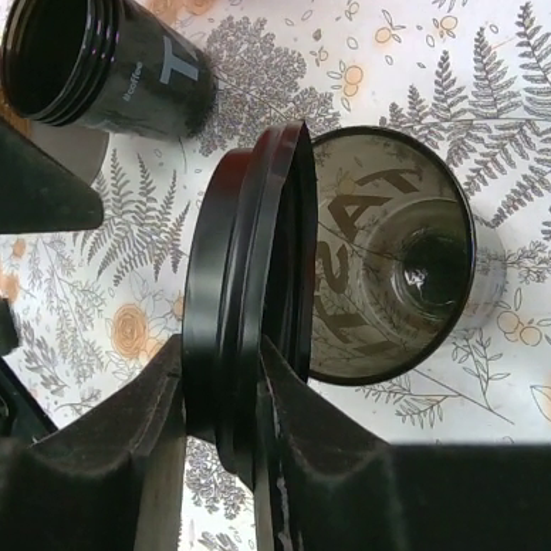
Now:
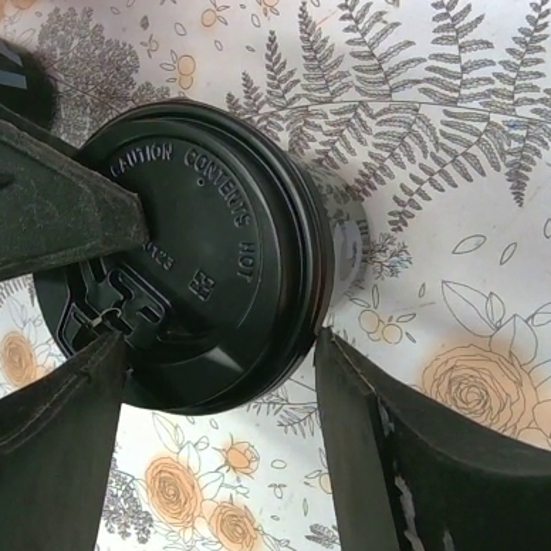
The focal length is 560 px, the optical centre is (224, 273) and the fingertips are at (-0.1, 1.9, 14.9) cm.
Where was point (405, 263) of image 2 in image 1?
out of view
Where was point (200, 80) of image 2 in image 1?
[366, 89]
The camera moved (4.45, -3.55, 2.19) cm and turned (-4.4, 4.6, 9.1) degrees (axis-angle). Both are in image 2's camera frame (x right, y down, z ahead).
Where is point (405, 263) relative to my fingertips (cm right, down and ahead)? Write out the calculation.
Match in image 1: out of view, so can't triangulate
Depth by eye ≈ 21.8 cm
Right of the camera = (x − centre x) × depth ÷ focal length = (405 − 224) × 21.8 ÷ 560 = 7.0 cm
Down from the camera = (y − centre y) × depth ÷ focal length = (263 − 273) × 21.8 ÷ 560 = -0.4 cm
From the fingertips = (right, down, depth) − fingertips = (7.0, -0.4, 21.8) − (-0.1, 1.9, 14.9) = (7.1, -2.3, 6.9) cm
Is that point where the fingertips would close? no
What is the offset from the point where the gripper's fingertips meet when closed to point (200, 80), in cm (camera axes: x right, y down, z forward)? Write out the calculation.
Match in image 1: (366, 89)
Lens distortion: small
Without the rotation = (366, 89) rotated by (4.4, -4.6, -9.1) degrees = (288, 26)
Shift in x = 288 − 200 = 88 px
Pixels from centre = 288 − 224 = 64 px
Depth = (focal length × move right − pixels from centre × move ahead) ÷ shift = (560 × 4.45 − 64 × 2.19) ÷ 88 = (2492 − 140.16) ÷ 88 = 2351.84 ÷ 88 = 26.7 cm
Right of the camera = (x − centre x) × depth ÷ focal length = (200 − 224) × 26.7 ÷ 560 = -1.1 cm
Down from the camera = (y − centre y) × depth ÷ focal length = (80 − 273) × 26.7 ÷ 560 = -9.2 cm
From the fingertips = (right, down, depth) − fingertips = (-1.1, -9.2, 26.7) − (-0.1, 1.9, 14.9) = (-1.0, -11.1, 11.8) cm
Is that point where the fingertips would close? no
